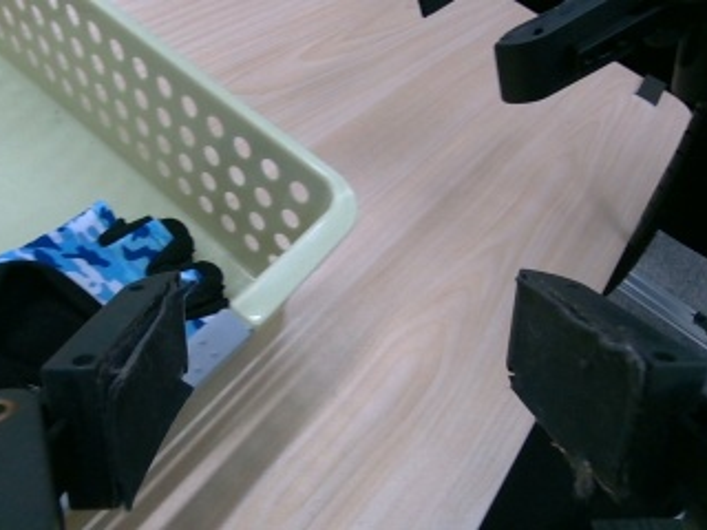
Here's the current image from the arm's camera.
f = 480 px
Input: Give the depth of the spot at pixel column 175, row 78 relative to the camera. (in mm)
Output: 187 mm
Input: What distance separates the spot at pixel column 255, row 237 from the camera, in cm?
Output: 21.6 cm
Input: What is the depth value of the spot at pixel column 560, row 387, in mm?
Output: 84 mm
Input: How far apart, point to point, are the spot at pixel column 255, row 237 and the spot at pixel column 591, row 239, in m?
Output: 0.229 m
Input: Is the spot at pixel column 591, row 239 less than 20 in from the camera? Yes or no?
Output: yes
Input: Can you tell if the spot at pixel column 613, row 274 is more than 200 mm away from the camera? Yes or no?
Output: yes
